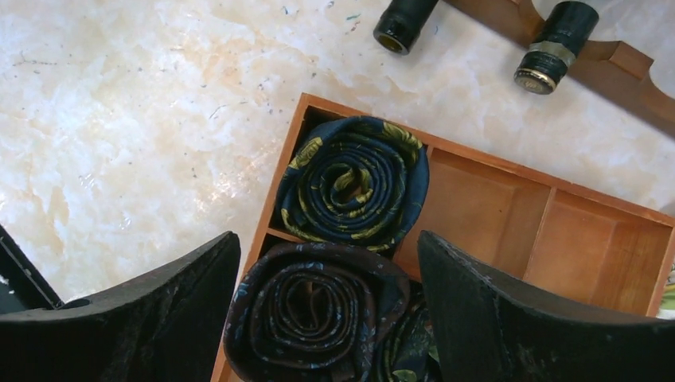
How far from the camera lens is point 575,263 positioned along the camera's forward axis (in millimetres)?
263

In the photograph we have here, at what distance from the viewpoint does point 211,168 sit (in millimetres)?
261

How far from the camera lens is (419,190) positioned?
0.20 meters

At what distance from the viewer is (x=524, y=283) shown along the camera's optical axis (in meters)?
0.09

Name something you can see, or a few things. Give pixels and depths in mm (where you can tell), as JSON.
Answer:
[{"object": "tray", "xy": [493, 207], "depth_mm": 262}, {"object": "rolled tie", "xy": [318, 311]}]

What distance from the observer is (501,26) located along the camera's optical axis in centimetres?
25.2

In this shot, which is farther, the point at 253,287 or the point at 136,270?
the point at 136,270

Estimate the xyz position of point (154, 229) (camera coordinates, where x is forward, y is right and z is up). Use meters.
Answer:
(0.261, -0.139, -0.028)

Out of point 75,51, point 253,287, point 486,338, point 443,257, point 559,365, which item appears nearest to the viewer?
point 559,365

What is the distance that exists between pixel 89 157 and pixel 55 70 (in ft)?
0.23

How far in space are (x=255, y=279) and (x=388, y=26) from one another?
0.18 meters

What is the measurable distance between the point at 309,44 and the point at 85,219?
21.7cm

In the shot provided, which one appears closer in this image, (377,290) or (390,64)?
(377,290)

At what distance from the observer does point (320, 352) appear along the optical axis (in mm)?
212

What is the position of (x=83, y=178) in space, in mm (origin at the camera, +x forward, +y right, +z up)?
(260, -194, 11)

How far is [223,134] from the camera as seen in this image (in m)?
0.26

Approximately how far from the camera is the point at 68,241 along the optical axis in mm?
260

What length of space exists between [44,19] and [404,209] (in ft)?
1.00
